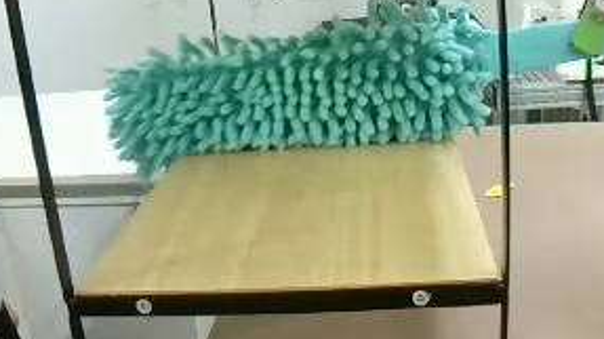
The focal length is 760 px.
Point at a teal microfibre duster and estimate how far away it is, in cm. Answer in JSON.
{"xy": [396, 76], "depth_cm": 47.4}
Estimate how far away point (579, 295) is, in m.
0.59
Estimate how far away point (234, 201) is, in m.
0.44
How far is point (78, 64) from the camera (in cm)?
267.2
